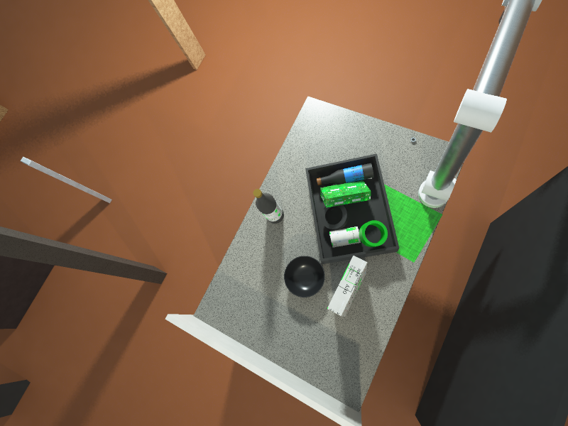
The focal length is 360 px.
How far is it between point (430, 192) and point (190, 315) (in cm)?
107.7

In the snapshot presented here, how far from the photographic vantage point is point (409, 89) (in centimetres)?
245.7

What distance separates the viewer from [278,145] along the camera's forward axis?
2.535 m

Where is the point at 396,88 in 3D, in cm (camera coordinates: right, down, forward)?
(76.7, -85.0, 247.9)

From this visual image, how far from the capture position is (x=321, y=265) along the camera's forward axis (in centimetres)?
142.1

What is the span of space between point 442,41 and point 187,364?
8.937 feet

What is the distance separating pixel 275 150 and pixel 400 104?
35.43 inches

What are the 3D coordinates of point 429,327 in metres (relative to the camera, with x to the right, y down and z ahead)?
(0.812, 0.641, 2.033)

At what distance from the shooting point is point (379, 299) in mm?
1406

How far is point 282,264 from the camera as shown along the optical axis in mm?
1519

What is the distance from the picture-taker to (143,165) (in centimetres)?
271.3

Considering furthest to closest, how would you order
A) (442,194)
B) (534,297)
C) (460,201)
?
(460,201)
(442,194)
(534,297)

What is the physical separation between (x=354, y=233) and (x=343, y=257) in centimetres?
10.6

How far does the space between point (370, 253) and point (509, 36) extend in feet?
2.630

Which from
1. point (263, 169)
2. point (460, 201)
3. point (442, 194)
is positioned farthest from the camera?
point (263, 169)

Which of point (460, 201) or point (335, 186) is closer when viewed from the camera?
point (335, 186)

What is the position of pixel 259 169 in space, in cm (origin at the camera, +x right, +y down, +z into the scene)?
(-16.9, -30.2, 251.4)

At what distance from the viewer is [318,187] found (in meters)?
1.579

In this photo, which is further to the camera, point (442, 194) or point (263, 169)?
point (263, 169)

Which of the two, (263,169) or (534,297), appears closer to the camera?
(534,297)

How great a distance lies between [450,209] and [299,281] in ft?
3.976

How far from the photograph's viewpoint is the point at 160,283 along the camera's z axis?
240.0 centimetres

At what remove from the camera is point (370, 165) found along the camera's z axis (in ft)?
4.846
